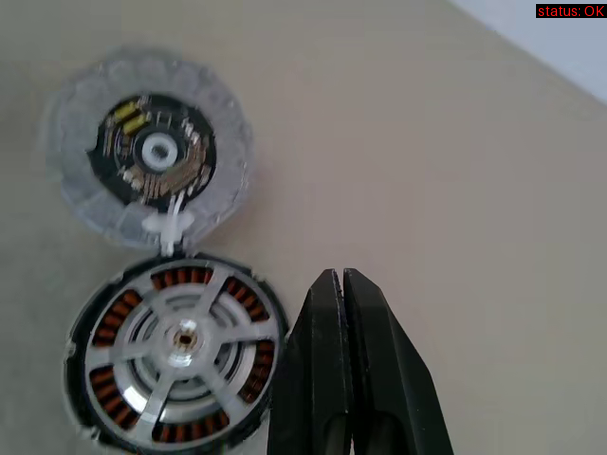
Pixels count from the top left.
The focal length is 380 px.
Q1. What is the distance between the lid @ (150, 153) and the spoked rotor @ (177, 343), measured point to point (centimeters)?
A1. 8.6 cm

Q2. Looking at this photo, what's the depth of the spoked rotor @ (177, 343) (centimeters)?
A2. 15.6 cm

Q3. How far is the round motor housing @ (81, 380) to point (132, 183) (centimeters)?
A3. 8.5 cm

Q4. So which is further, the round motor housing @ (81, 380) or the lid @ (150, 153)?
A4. The lid

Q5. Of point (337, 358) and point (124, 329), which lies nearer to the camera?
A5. Point (337, 358)

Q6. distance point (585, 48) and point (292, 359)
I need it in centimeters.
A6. 49.4 cm

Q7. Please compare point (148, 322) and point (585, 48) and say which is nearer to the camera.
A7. Point (148, 322)

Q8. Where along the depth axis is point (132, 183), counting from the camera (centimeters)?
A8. 17.1 cm

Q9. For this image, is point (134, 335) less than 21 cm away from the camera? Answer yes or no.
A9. Yes

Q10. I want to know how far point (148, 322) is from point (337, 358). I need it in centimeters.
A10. 11.5 cm

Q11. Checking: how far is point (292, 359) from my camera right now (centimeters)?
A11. 7.1 cm

